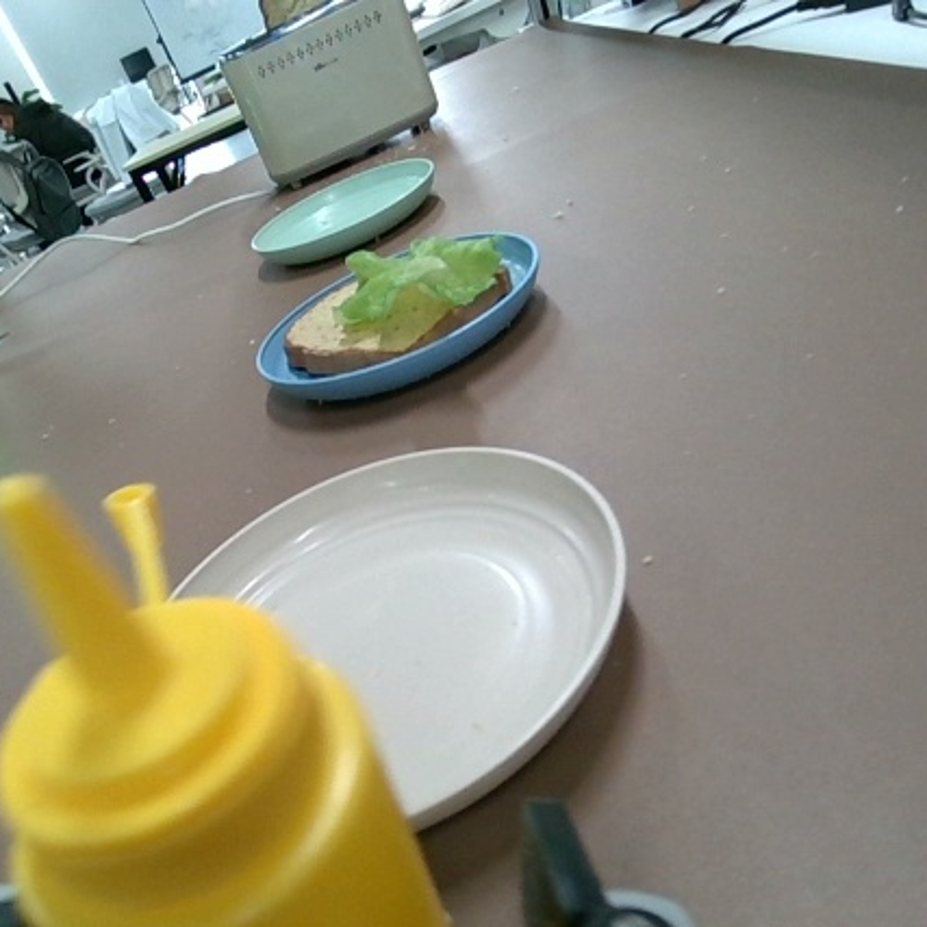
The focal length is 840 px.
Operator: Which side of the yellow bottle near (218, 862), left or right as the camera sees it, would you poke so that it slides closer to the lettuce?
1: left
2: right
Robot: 1: left
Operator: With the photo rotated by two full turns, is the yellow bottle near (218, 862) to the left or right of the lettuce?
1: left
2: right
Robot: 1: left
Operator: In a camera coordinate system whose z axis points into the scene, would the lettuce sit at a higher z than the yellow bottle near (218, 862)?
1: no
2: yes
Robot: 2: yes
